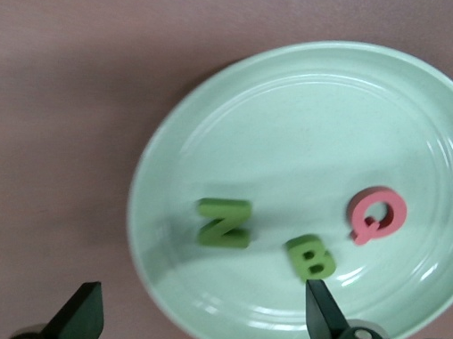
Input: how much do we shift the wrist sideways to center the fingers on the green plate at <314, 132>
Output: Right by 59 millimeters
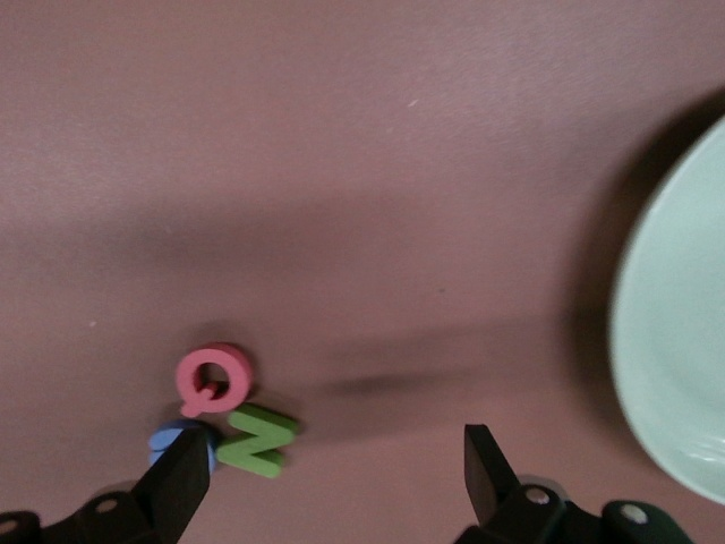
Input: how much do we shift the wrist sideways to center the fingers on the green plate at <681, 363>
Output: Right by 157 millimeters
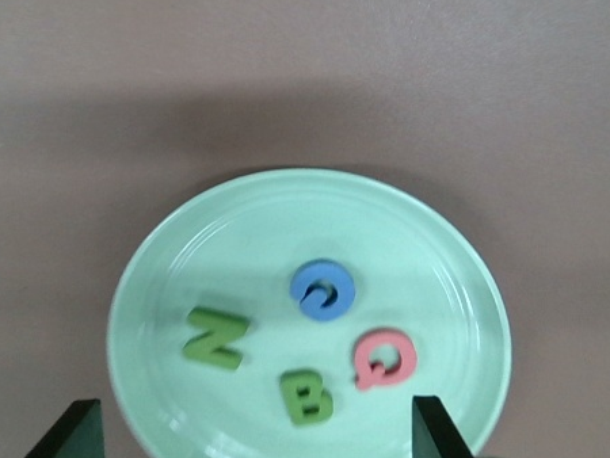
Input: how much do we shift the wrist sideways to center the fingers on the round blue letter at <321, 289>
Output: Right by 27 millimeters
